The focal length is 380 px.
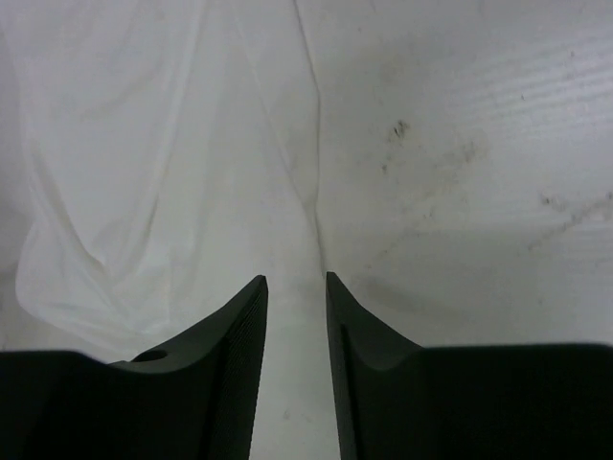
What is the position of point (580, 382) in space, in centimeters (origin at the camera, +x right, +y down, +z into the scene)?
(2.3, 1.3, 3.2)

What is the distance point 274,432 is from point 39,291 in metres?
0.27

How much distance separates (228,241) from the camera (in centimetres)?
23.1

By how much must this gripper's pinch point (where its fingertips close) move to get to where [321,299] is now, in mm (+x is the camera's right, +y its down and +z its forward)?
(12, 16, 55)

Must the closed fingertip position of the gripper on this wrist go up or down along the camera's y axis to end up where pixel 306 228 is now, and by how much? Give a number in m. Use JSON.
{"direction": "up", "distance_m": 0.022}

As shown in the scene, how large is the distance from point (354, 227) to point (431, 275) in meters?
0.04

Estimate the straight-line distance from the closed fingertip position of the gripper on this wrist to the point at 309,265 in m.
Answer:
0.06

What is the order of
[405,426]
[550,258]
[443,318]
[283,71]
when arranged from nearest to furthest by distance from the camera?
[405,426] → [550,258] → [443,318] → [283,71]

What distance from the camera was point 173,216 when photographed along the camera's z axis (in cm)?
25.2

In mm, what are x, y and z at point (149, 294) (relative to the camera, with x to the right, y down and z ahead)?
(-115, 45, 273)

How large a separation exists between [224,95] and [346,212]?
10.2 cm

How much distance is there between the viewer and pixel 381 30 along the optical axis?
0.17 metres

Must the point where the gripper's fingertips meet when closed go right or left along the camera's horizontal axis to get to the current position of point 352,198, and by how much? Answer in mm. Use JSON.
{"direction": "right", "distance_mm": 27}

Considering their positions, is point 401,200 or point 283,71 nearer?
point 401,200

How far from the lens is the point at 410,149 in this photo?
0.563 ft

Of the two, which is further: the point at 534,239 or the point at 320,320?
the point at 320,320

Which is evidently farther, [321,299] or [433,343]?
[321,299]

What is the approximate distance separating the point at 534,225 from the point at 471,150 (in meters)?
0.04

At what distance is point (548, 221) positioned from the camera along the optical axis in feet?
0.49

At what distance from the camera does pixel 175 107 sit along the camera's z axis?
9.46 inches

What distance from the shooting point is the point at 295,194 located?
8.04 inches

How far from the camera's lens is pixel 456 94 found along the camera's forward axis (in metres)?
0.16

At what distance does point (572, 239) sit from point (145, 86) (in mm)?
259

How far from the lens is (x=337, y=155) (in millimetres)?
190

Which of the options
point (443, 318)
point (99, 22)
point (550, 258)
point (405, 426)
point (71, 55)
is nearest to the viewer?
point (405, 426)

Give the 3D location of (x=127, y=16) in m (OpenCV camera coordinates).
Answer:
(-0.123, -0.148, 0.254)

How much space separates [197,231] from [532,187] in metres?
0.19
